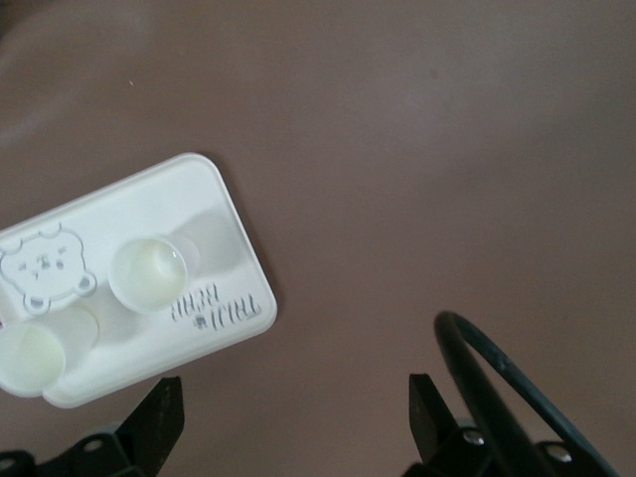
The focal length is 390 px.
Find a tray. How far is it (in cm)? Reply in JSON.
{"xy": [177, 198], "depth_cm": 43.5}
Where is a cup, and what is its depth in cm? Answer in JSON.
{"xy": [43, 347], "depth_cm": 37.4}
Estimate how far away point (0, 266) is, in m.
0.44
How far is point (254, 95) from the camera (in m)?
0.42
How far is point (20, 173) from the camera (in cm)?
43.0
